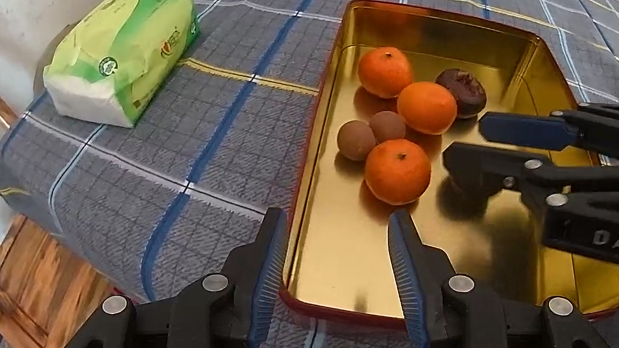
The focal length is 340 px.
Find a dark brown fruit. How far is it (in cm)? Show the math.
Location: (354, 137)
Edge pixels: (343, 155), (367, 123)
Apparent size = sqrt((367 - 343)^2 + (155 - 123)^2) = 40 px
True size: about 2.5 cm
Depth = focal length * true size / apparent size = 340 * 2.5 / 40 = 21.2 cm
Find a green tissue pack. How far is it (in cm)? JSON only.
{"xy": [104, 72], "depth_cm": 20.9}
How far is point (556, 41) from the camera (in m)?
0.35
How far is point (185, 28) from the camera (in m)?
0.27
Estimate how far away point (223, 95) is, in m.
0.26
